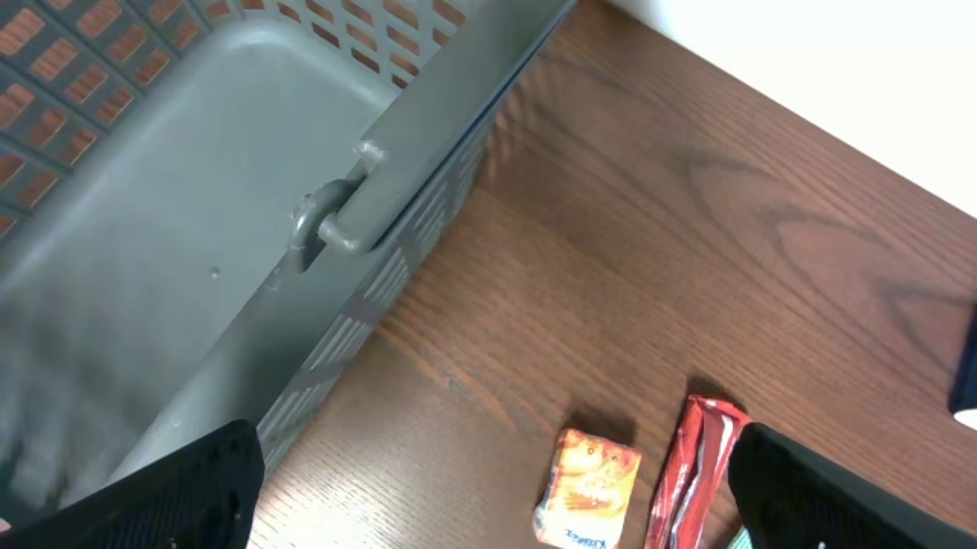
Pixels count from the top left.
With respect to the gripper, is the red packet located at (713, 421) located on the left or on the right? right
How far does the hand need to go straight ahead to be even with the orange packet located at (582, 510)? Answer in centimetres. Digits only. 15.1
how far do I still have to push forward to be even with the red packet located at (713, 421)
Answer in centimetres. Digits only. 19.6
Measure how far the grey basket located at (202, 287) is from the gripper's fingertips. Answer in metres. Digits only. 0.294
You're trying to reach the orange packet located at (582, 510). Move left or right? right
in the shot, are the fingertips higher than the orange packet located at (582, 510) yes
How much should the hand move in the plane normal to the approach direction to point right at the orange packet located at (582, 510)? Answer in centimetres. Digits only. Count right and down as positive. (5.9, 20.7)
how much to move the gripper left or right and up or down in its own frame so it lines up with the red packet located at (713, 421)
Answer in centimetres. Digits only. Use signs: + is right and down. (15.6, 17.3)
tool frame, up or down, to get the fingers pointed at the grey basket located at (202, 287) down
